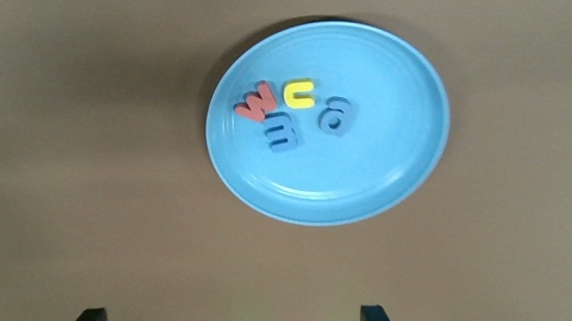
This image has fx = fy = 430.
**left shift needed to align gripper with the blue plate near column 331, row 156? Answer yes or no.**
no

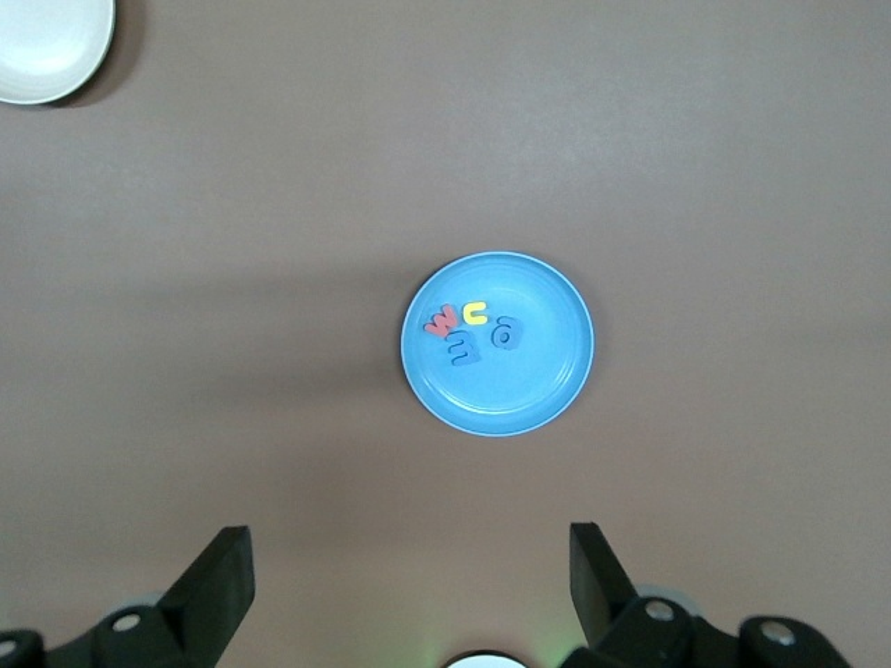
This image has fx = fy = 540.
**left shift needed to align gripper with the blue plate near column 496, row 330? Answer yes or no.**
no

